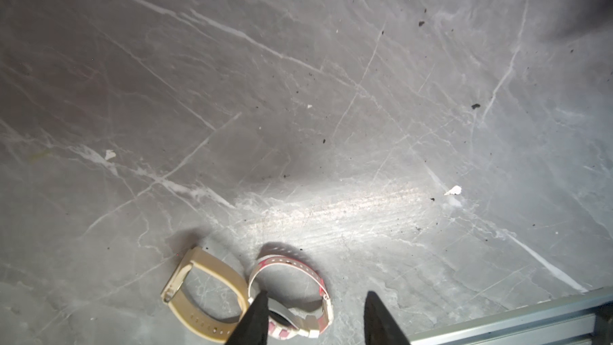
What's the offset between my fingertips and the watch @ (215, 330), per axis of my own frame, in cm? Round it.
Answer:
Left 8 cm, down 10 cm and forward 5 cm.
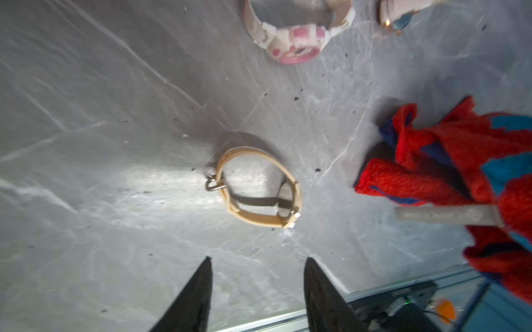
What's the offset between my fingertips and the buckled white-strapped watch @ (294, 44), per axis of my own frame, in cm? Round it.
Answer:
Right 2 cm, up 10 cm and forward 6 cm.
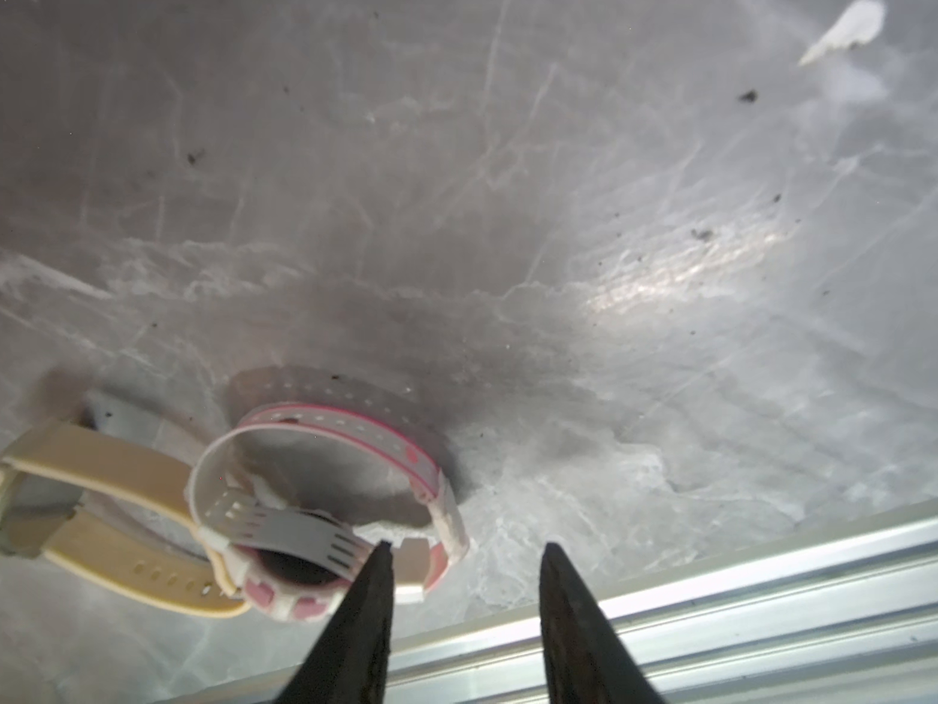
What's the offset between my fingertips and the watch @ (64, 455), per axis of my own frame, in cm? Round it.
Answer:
Left 10 cm, up 2 cm and forward 2 cm.
